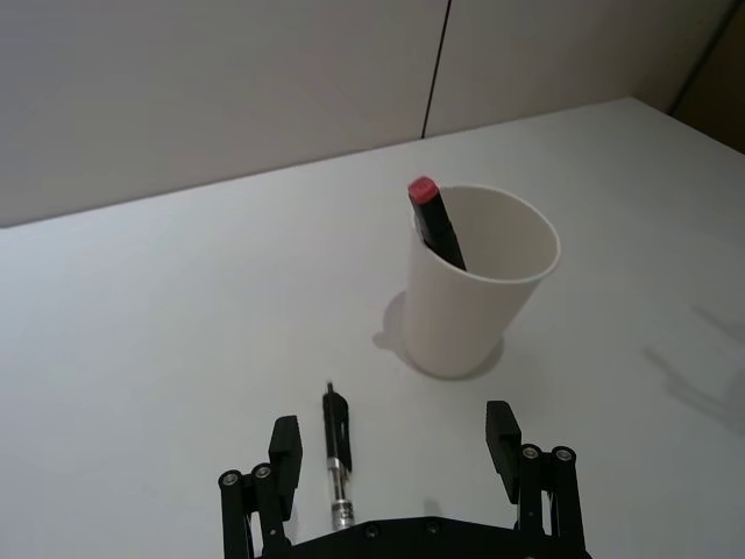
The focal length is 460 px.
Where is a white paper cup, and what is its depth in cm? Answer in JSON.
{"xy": [459, 311], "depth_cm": 26.3}
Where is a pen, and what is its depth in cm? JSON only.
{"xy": [334, 404], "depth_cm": 29.1}
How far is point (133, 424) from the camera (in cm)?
27.3
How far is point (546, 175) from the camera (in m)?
0.54
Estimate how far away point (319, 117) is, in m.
0.46
